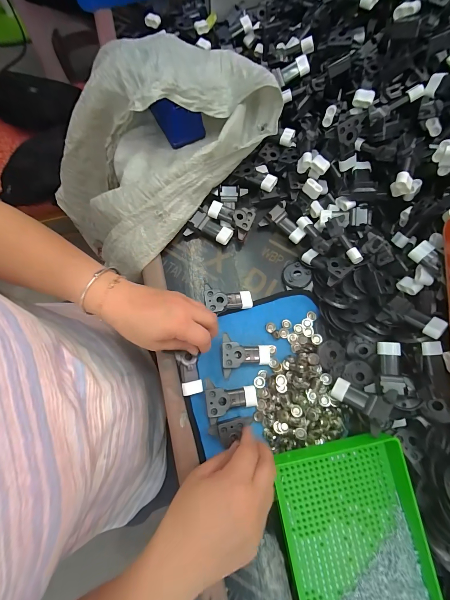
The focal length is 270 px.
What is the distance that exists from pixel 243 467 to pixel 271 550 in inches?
6.59

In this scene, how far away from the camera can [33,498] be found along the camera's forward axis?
21.1 cm

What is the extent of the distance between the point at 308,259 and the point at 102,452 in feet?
1.183

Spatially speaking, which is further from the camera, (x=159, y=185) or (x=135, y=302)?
(x=159, y=185)

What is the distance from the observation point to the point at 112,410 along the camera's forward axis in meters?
0.321

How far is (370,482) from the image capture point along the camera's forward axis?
1.044 feet

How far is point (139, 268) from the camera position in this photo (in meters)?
0.396

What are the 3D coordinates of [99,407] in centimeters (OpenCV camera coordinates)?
(-14.5, 12.4, 31.2)

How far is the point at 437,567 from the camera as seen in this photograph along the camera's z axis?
0.298m

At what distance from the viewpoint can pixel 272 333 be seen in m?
0.379

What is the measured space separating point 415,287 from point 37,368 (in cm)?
42.4

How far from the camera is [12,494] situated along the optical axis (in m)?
0.199

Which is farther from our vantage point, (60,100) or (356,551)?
(60,100)

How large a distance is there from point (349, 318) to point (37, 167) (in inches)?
31.75

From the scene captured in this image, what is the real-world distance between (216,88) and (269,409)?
1.551ft

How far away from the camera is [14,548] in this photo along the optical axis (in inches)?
7.64

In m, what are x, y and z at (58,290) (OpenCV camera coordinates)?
(-0.185, -0.011, 0.300)

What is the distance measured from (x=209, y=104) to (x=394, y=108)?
257 mm

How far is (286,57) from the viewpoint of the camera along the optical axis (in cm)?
41.1

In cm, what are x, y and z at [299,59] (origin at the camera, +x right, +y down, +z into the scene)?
(11.3, -36.6, 41.1)

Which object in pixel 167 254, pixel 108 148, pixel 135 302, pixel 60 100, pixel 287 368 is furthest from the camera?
pixel 60 100

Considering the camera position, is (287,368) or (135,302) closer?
(135,302)

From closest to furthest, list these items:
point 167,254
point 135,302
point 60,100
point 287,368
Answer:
point 135,302 → point 287,368 → point 167,254 → point 60,100
